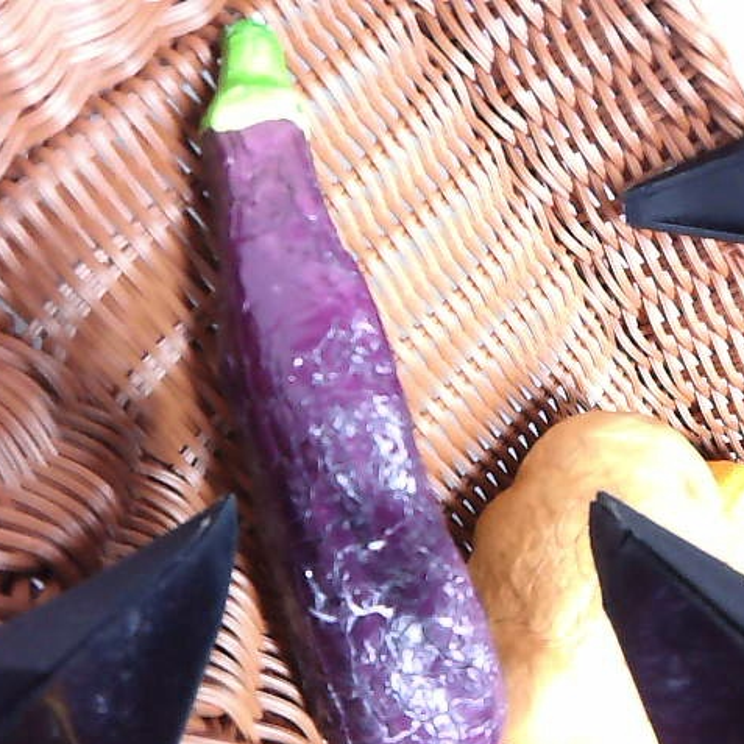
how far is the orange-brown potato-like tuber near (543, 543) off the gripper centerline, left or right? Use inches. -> right 1
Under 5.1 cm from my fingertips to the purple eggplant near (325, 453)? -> Yep.
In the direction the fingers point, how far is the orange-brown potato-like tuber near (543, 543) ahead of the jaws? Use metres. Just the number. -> 0.01
